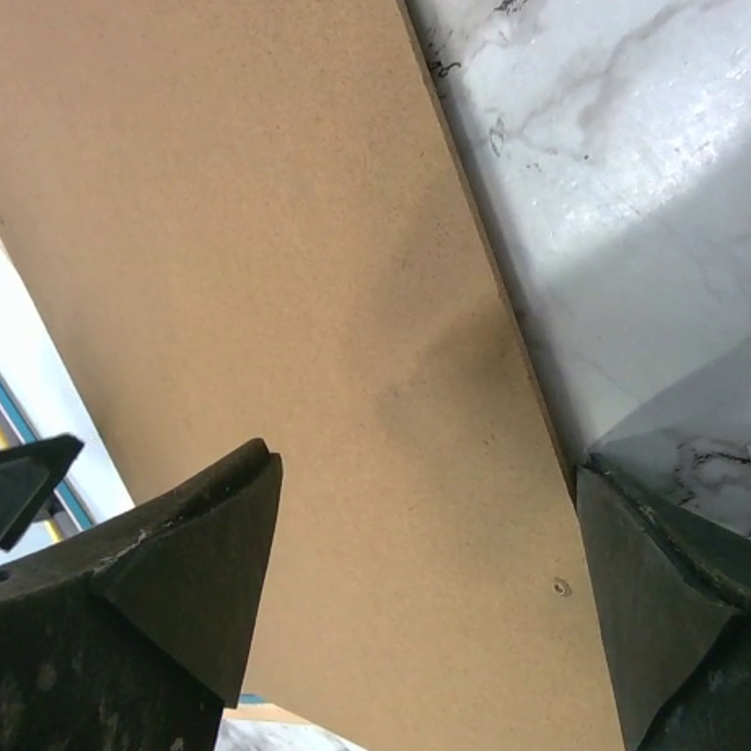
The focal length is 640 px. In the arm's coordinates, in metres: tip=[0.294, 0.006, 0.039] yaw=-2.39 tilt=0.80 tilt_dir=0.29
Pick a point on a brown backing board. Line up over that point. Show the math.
Brown backing board: at (222, 188)
Spot straight below the gripper: (481, 429)
Offset right in the image: about -0.097 m
Offset up in the image: about 0.047 m
Image right, in the arm's axes = (cos(yaw), sin(yaw)) = (cos(-2.39), sin(-2.39)) = (-0.731, -0.683)
Image up, in the arm's axes = (-sin(yaw), cos(yaw)) = (0.683, -0.731)
Move = offset right * image right + offset up * image up = -0.097 * (-0.731, -0.683) + 0.047 * (0.683, -0.731) = (0.103, 0.032) m
Target = tip + move = (0.294, 0.006) + (0.103, 0.032) = (0.397, 0.038) m
Length of the move = sqrt(0.103^2 + 0.032^2) = 0.108 m
Lined up already (within 0.02 m)? 0.108 >= 0.02, so no
